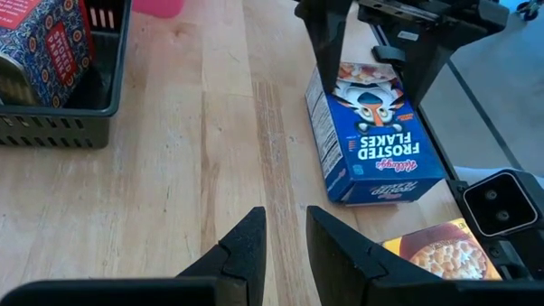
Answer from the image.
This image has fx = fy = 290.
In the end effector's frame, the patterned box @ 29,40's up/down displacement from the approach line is 6.6cm up.
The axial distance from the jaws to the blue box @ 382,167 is 9.7cm.
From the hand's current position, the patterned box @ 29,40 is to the left.
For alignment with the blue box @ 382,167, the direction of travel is right.
